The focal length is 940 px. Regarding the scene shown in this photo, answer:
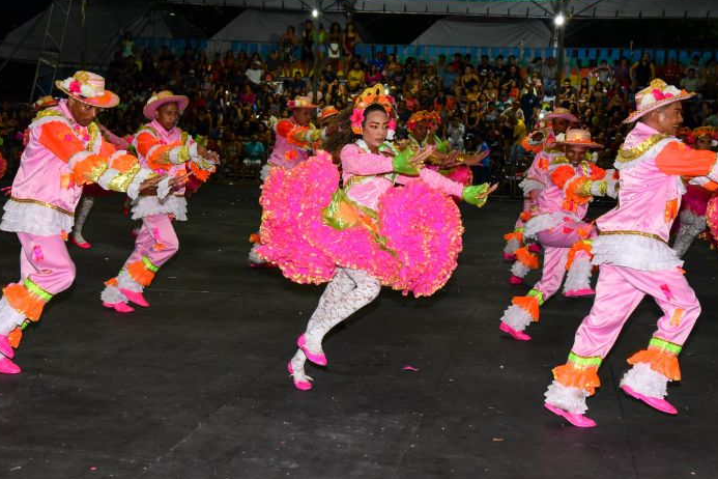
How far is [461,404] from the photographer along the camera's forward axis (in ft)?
17.7

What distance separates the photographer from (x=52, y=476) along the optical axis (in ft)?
13.5

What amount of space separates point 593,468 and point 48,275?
132 inches

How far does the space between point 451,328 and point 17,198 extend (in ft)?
11.3

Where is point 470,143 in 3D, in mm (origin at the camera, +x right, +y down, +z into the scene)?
(2337, -2002, 19597)

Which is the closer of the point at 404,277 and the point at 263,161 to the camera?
the point at 404,277

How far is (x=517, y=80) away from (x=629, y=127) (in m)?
3.19

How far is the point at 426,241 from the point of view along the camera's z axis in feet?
17.7

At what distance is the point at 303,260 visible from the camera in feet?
18.4

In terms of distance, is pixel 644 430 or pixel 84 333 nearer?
pixel 644 430

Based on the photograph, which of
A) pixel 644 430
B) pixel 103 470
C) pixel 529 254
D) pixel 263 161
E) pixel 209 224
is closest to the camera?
pixel 103 470

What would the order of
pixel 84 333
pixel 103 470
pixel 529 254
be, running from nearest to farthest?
1. pixel 103 470
2. pixel 84 333
3. pixel 529 254

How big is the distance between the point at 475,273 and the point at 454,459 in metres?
5.76

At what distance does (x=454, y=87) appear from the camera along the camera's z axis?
69.7 feet

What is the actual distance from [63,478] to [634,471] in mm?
2614

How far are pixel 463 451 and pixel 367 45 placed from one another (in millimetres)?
19338

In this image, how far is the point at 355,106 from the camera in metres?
5.73

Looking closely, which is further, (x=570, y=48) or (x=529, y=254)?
(x=570, y=48)

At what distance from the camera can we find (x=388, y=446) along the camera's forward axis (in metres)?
4.65

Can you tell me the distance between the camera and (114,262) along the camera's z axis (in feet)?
32.9

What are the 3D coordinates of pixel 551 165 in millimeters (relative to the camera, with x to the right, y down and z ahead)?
(1546, -594, 7533)

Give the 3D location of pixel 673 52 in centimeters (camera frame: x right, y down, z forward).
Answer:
(718, -426, 2142)

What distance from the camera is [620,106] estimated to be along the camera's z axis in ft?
66.1
